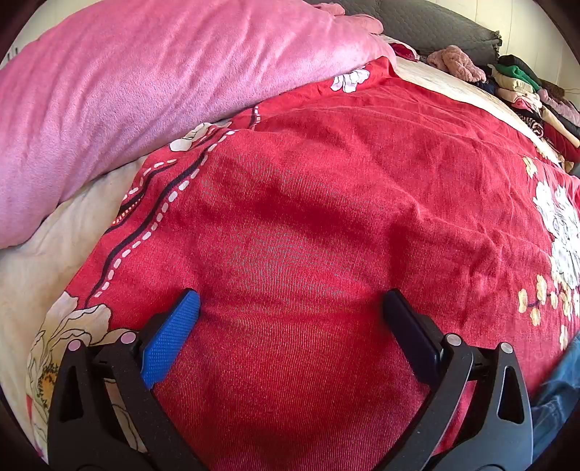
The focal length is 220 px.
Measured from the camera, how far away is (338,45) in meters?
0.229

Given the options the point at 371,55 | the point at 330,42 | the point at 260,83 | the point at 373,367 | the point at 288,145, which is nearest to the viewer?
the point at 373,367

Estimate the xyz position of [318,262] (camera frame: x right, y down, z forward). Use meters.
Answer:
(0.013, 0.014, 0.101)

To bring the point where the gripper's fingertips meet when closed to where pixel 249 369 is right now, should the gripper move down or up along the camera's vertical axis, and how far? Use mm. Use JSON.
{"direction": "down", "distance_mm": 19}

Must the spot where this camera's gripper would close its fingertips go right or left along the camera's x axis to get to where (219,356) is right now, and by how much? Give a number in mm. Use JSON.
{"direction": "left", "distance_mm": 28}

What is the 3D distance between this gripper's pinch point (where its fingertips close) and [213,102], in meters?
0.178

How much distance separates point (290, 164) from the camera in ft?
0.360

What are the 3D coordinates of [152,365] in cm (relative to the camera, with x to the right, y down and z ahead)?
(-4.8, 4.6, 5.6)

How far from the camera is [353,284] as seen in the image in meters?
0.096

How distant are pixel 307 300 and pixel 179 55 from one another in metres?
0.203

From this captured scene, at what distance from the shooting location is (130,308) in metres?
0.086

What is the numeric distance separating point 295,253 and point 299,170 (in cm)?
4.1

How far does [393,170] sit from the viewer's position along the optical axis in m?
0.120

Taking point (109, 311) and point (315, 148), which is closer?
point (109, 311)

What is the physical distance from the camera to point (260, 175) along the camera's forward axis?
0.108 m

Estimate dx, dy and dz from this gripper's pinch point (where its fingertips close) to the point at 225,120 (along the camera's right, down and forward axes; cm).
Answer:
(-6.5, -14.9, 7.3)

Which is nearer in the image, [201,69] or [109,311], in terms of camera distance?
[109,311]

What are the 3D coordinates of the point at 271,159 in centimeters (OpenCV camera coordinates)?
(-0.9, -3.7, 11.0)

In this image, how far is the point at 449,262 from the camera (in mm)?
97

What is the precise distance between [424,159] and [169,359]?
179mm

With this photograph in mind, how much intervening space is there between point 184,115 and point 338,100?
173 millimetres

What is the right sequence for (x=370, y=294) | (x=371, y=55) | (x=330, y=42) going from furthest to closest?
1. (x=371, y=55)
2. (x=330, y=42)
3. (x=370, y=294)

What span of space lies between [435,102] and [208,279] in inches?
15.77

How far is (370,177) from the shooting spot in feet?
0.367

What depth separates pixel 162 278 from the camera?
0.098 metres

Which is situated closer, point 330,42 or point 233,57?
point 233,57

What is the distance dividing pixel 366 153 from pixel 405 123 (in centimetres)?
5.5
